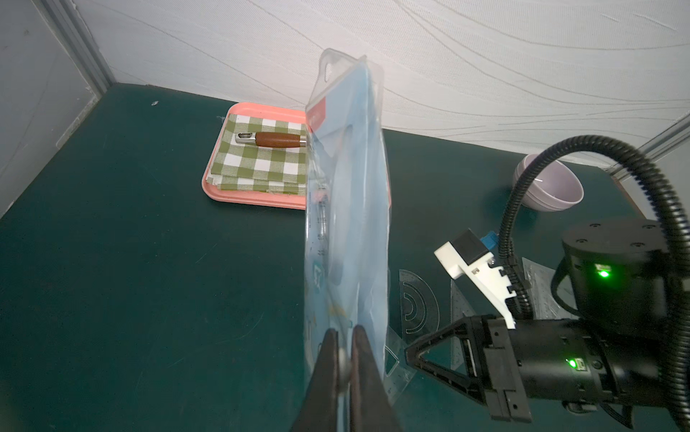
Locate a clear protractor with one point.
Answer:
[418, 303]

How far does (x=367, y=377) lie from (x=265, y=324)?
264 millimetres

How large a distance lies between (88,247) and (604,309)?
0.509 metres

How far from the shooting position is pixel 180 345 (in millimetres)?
272

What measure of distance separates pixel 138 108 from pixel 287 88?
0.897ft

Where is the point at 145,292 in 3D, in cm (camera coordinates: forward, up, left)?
(29.3, -9.5, 23.6)

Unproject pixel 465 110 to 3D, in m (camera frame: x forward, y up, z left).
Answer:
(0.515, 0.195, -0.266)

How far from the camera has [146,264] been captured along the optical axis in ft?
1.014

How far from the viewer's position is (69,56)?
39.9cm

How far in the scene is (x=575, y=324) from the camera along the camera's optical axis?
178 mm

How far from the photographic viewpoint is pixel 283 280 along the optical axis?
328 millimetres

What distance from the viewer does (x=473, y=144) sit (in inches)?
22.61

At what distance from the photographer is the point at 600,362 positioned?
16.0 centimetres

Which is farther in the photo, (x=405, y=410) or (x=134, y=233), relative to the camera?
(x=134, y=233)

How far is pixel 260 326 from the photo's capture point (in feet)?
0.970

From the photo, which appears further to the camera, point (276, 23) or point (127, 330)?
point (276, 23)

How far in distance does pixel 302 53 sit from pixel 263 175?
22.0cm

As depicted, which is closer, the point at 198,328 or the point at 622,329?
the point at 622,329
